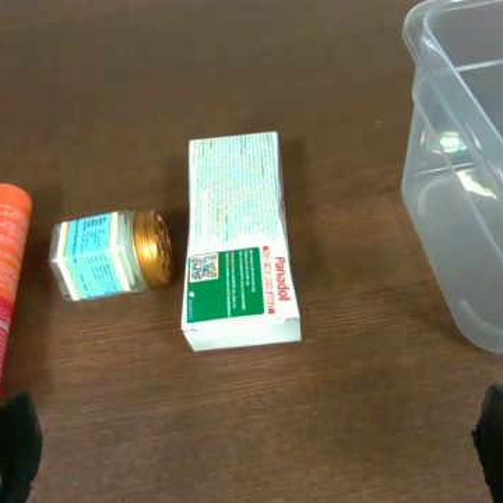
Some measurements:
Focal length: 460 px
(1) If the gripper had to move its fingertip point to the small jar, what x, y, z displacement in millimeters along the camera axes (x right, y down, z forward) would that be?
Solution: [-71, -37, 117]
